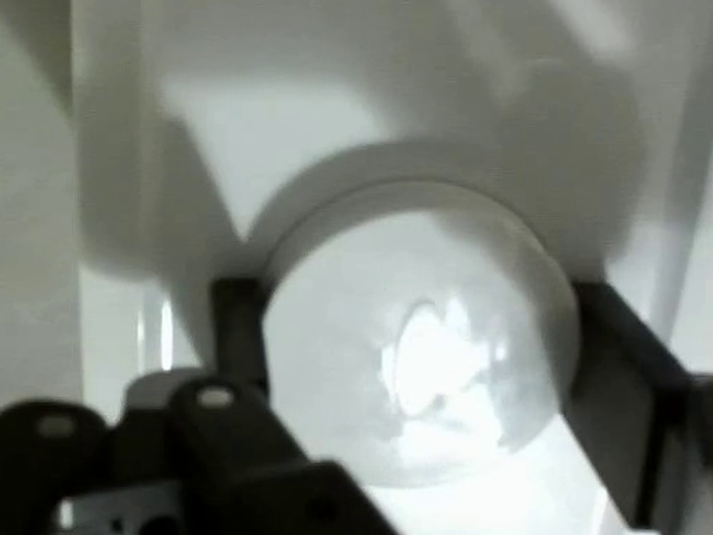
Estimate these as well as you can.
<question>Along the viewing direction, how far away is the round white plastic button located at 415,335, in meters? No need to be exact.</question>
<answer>Depth: 0.16 meters.</answer>
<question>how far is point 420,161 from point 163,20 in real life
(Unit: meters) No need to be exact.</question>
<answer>Somewhere around 0.04 meters.</answer>
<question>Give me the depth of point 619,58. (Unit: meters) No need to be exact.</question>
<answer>Its depth is about 0.15 meters.</answer>
